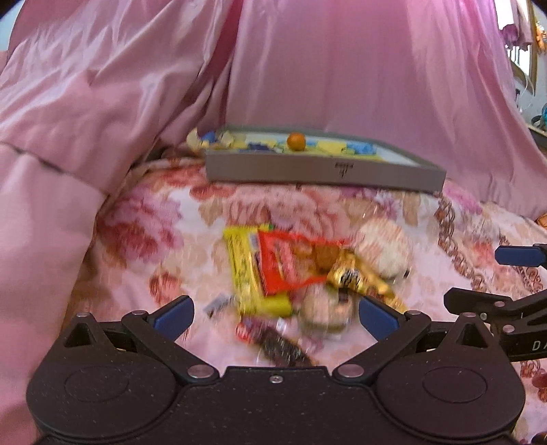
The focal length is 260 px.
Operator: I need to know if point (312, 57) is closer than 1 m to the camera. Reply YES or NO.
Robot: YES
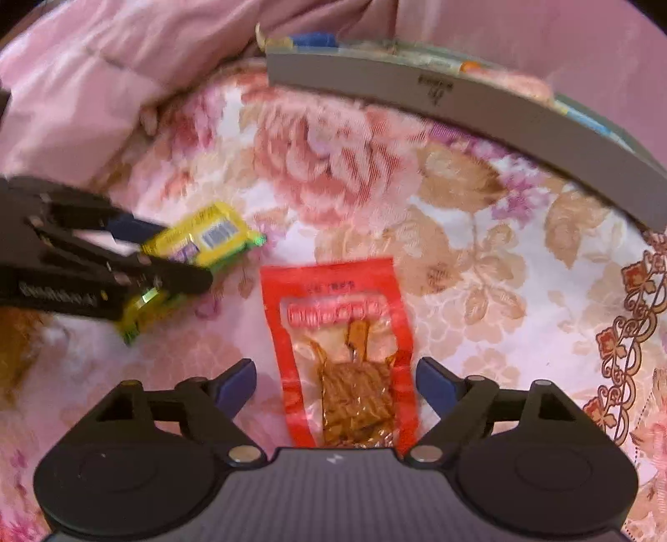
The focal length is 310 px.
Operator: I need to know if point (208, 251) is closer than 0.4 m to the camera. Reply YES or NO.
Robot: YES
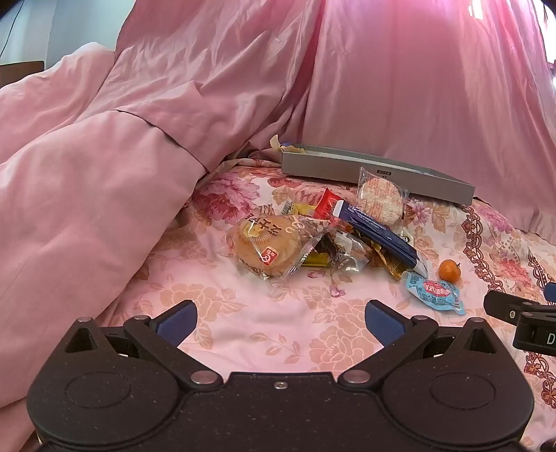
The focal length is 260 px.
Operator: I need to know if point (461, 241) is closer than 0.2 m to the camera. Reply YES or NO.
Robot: NO
